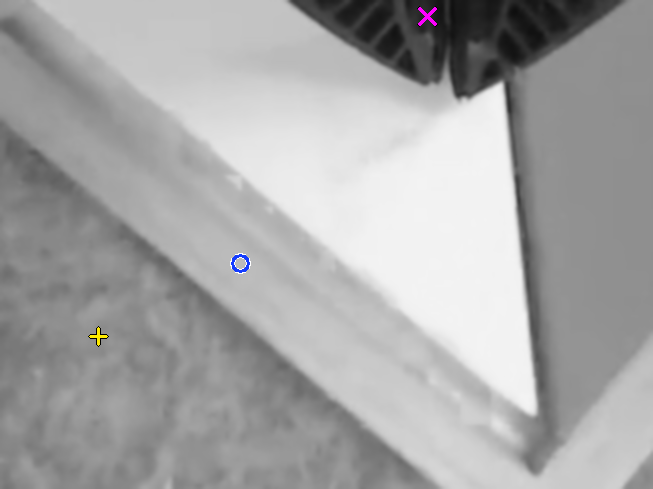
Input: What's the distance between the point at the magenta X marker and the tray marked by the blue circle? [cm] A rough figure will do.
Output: 4 cm.
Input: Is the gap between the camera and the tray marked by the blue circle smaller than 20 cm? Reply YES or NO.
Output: YES.
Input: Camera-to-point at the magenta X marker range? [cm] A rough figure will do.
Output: 11 cm.
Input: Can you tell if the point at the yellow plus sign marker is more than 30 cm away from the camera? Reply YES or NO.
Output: NO.
